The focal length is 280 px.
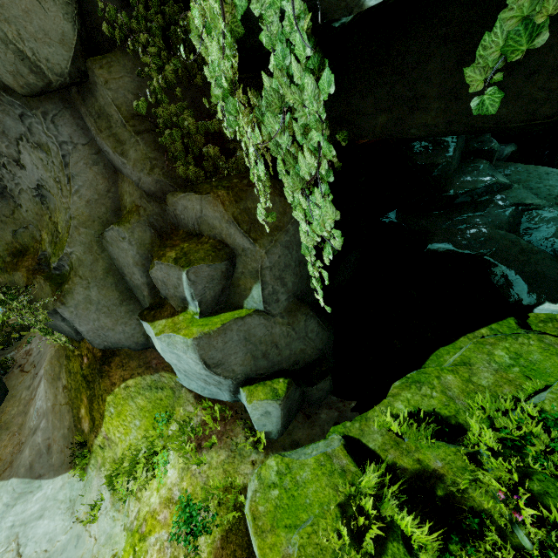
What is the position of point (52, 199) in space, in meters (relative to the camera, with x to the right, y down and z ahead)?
(-5.22, -1.84, 6.44)

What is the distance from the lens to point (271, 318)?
5648mm

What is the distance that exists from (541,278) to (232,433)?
933 cm

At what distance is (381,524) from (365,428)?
1862mm

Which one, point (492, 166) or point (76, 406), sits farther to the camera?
point (492, 166)

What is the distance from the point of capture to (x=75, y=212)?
6105 millimetres

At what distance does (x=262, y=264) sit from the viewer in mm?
5164

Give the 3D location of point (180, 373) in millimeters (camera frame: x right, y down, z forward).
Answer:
(-2259, 2179, 6426)

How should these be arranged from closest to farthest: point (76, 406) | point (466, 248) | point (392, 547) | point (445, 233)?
point (392, 547)
point (76, 406)
point (466, 248)
point (445, 233)

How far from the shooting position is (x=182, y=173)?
206 inches

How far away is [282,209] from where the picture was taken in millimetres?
5133

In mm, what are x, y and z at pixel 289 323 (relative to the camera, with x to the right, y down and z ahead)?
(211, 927, 5875)

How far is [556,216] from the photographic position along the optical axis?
1004 cm

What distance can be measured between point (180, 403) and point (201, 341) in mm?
2551

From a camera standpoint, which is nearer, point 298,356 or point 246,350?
point 246,350

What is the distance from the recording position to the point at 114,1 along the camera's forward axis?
4.72 m

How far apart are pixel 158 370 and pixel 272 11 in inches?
275

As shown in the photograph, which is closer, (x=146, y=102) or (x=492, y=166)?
(x=146, y=102)

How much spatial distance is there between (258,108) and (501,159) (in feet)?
56.1

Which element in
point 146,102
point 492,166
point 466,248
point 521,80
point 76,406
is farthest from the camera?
point 492,166

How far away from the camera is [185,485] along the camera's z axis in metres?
5.52

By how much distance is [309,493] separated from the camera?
15.3 ft

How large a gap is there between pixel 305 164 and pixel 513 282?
874 centimetres
